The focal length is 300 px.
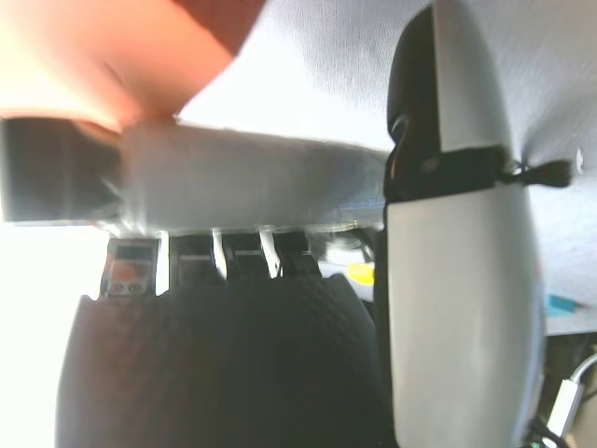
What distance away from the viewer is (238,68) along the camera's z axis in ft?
0.614
